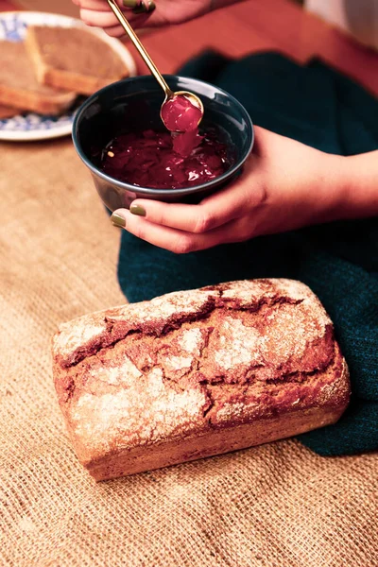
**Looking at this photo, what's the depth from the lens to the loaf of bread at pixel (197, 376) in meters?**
0.577 metres.

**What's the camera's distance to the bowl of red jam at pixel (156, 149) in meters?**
0.608 metres.

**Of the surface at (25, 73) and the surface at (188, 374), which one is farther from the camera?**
The surface at (25, 73).

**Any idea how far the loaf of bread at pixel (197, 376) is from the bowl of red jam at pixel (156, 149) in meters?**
0.166 metres.

